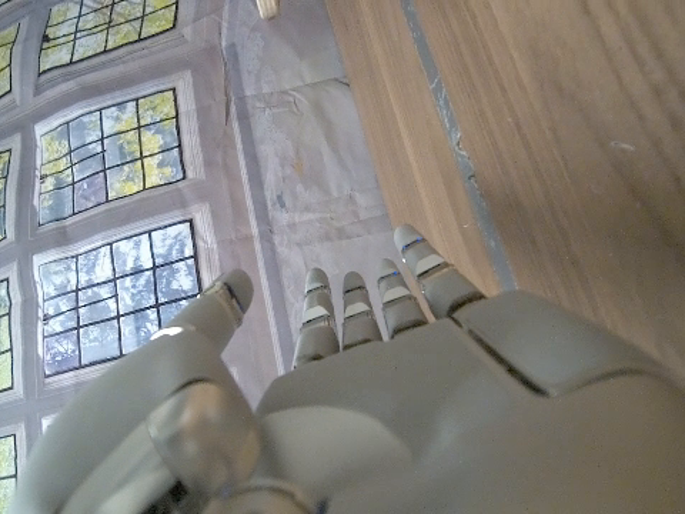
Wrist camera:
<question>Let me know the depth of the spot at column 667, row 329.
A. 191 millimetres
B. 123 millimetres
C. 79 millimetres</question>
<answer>B</answer>
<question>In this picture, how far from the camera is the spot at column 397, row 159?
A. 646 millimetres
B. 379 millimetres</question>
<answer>B</answer>
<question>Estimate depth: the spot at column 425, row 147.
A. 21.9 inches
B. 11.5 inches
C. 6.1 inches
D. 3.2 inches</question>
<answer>B</answer>
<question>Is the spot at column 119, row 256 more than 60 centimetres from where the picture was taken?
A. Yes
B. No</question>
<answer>B</answer>
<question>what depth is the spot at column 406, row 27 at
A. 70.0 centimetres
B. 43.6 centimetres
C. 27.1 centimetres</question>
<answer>C</answer>
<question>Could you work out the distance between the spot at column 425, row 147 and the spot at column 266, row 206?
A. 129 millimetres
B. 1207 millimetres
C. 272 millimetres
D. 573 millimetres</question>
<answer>C</answer>
